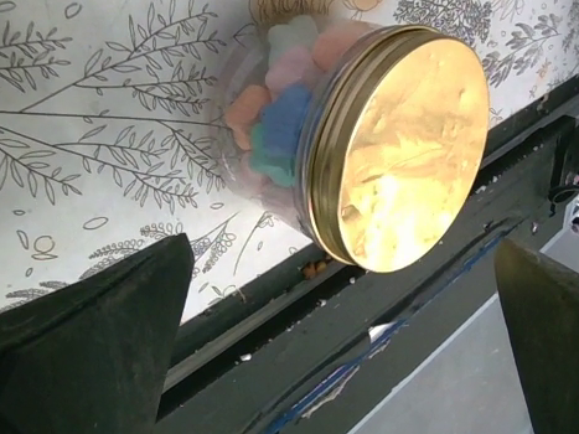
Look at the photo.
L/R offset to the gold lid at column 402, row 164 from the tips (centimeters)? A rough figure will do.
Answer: 2 cm to the right
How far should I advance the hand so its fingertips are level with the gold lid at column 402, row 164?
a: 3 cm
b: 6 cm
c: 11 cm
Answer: a
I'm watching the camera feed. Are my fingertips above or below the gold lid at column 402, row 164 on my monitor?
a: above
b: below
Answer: b
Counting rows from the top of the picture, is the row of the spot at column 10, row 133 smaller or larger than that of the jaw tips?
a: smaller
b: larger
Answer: a
